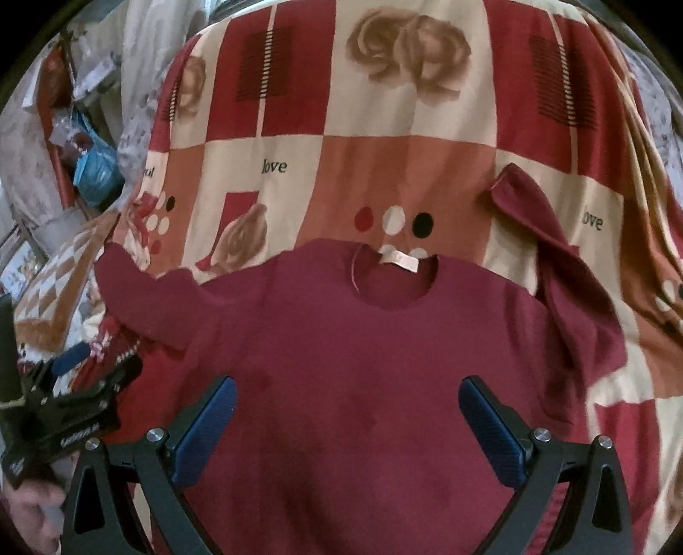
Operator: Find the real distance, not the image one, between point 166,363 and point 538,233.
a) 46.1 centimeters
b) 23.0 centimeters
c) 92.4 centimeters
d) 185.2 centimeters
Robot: a) 46.1 centimeters
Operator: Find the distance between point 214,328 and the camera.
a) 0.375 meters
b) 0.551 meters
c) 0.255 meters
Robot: c) 0.255 meters
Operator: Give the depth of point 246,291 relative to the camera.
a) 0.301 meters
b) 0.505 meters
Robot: a) 0.301 meters
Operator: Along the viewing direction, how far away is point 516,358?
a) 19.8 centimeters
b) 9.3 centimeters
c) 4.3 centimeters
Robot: a) 19.8 centimeters
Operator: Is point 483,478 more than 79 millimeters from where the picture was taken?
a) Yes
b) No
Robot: a) Yes
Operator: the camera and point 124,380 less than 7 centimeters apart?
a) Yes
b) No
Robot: b) No
